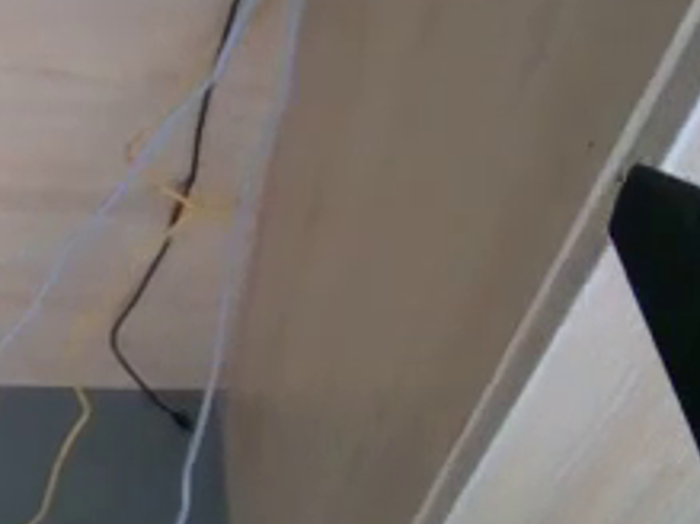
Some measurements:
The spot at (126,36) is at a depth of 88.3 centimetres.
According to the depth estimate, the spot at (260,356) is 101.4 centimetres from the camera.
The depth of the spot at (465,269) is 53.4 centimetres.
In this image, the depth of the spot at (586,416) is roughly 49.0 centimetres.
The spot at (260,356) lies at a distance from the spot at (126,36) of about 32.4 centimetres.
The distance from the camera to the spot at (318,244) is 80.8 centimetres.
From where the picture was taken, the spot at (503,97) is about 50.0 centimetres away.
